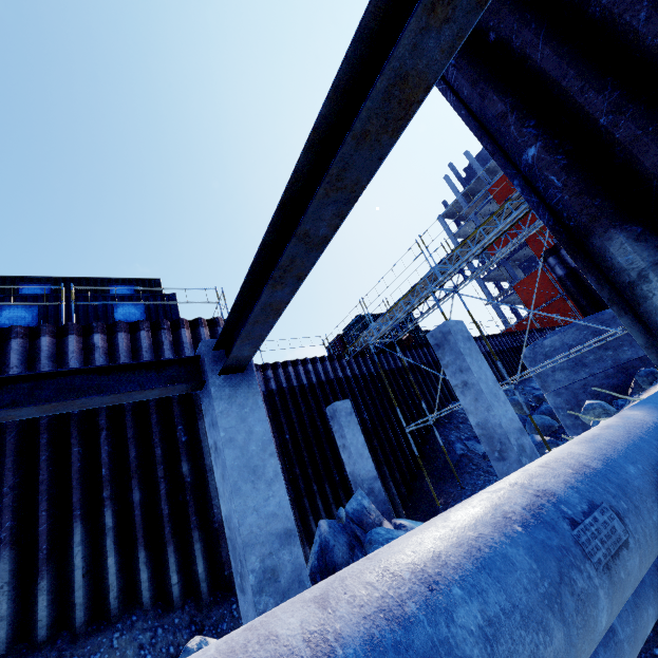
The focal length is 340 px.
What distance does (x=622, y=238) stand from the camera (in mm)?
2728

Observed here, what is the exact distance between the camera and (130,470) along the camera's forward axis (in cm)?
719

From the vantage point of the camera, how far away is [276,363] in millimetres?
14886

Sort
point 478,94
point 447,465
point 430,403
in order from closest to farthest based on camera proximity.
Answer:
point 478,94 → point 447,465 → point 430,403

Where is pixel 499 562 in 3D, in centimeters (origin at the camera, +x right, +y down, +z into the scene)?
(64, 88, 129)

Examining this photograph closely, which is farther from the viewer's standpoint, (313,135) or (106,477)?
(106,477)

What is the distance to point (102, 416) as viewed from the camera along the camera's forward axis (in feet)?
24.4

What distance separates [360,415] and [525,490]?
14323 mm

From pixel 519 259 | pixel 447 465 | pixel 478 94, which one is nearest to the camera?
pixel 478 94

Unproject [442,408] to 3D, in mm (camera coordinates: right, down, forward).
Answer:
(6127, 4289, 18450)

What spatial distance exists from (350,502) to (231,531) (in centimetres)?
466

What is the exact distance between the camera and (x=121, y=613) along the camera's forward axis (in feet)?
20.0

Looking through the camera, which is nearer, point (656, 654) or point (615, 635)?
point (615, 635)

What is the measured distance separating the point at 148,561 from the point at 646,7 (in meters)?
10.00

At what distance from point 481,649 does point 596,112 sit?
3.72 meters

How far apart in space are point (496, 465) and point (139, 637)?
22.9ft

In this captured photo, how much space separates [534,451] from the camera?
251 inches

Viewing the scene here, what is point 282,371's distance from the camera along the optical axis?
14.9m

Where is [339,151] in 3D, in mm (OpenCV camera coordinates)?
(60, -1020, 1934)

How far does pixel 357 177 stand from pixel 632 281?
7.80ft

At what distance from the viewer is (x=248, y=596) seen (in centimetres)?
340

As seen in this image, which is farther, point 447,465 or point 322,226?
point 447,465

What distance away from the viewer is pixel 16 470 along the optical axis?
639cm
